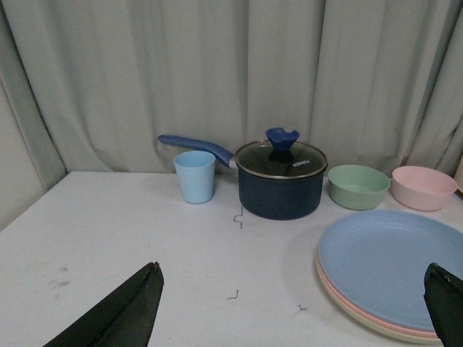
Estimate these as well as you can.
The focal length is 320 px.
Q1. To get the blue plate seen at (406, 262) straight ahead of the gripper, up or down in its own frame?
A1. down

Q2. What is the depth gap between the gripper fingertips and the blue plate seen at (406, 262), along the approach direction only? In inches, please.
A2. approx. 11.1in

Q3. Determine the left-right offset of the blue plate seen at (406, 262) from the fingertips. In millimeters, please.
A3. 210mm to the right

